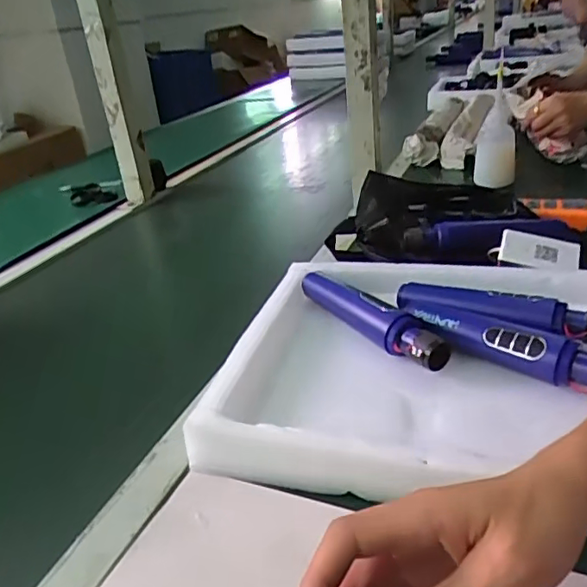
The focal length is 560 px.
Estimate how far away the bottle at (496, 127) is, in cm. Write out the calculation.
Edge pixels: (502, 49), (502, 188)
Actual span: about 22.0 cm
Apparent span = 188 - 49 = 139 px
Distance from the camera = focal length * actual span / apparent span = 560 * 22.0 / 139 = 88.6 cm
